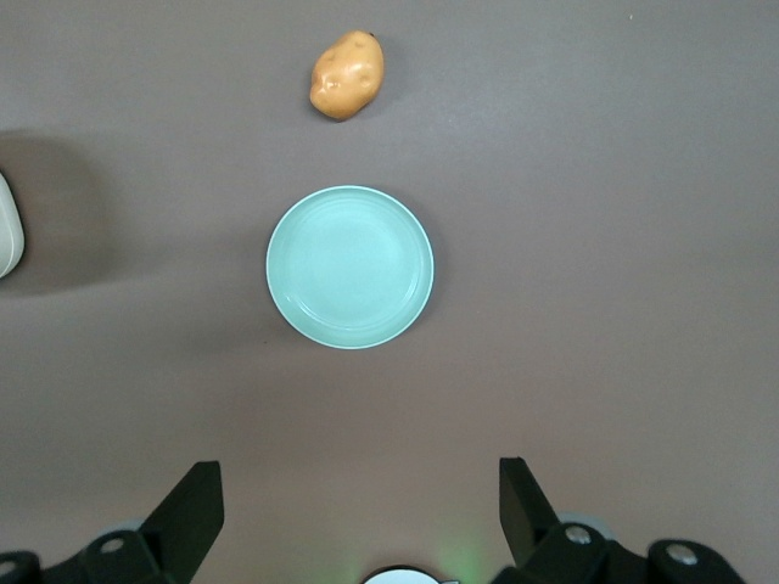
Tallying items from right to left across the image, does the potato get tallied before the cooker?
Yes

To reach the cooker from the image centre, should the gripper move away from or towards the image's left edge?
Towards

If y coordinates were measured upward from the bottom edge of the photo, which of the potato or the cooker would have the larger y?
The potato

